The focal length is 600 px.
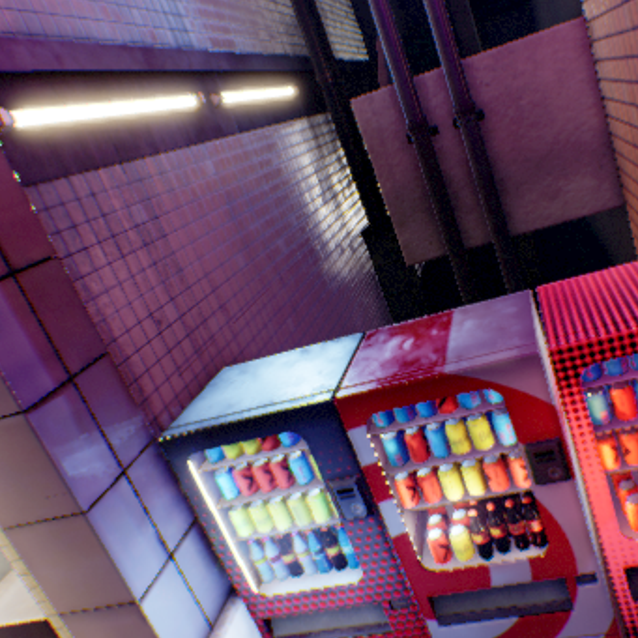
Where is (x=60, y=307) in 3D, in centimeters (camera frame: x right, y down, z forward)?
(-131, -6, 336)

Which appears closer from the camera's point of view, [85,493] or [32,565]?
[85,493]

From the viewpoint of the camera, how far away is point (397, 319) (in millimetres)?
9236

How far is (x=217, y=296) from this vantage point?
4.99m

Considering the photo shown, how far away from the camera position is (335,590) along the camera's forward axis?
375 cm

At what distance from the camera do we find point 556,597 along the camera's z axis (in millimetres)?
3357

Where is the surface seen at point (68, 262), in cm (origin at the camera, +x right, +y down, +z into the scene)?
(-138, -33, 364)

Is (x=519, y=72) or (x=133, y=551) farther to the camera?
(x=519, y=72)

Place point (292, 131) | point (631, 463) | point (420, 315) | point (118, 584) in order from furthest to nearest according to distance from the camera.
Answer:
point (420, 315), point (292, 131), point (118, 584), point (631, 463)

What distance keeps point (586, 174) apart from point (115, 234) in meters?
5.02

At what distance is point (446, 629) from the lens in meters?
3.64

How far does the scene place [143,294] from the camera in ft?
13.7

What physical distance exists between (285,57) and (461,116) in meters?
2.71

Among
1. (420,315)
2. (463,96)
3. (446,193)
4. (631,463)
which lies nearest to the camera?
(631,463)

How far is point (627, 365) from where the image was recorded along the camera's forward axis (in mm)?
2960

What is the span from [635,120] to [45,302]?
4.56 metres

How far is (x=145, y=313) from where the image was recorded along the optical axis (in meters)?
4.13

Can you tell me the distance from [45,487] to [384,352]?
1855 mm

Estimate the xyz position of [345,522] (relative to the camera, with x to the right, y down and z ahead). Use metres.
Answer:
(0.18, 1.18, 3.53)

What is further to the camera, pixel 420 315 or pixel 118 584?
pixel 420 315

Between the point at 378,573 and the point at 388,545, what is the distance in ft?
0.75

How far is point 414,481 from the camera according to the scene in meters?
3.51

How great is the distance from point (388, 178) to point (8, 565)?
619 centimetres
